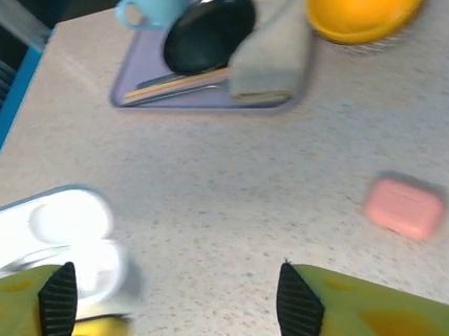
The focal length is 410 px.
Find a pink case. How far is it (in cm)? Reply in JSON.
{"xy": [409, 209], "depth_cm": 34.6}
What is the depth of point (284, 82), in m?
0.460
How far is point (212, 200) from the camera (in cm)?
47.6
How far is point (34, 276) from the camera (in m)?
0.082
